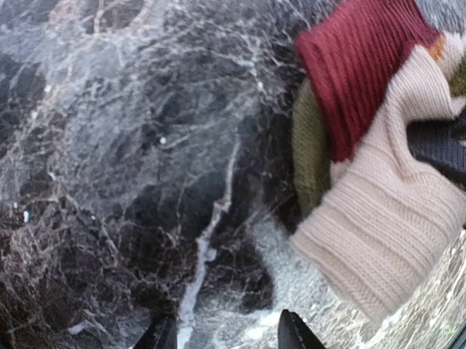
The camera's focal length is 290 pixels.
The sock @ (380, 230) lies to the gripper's right.
